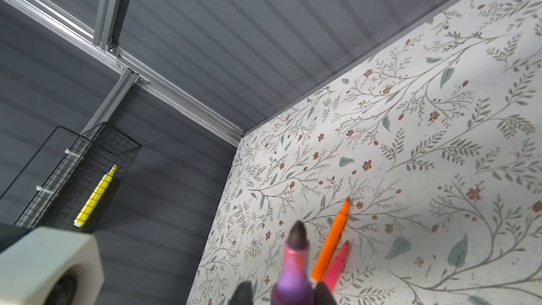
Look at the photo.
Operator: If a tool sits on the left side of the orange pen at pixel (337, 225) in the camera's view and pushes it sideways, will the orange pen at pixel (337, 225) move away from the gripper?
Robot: yes
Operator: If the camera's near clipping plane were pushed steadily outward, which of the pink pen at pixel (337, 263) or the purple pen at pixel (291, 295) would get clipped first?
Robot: the purple pen
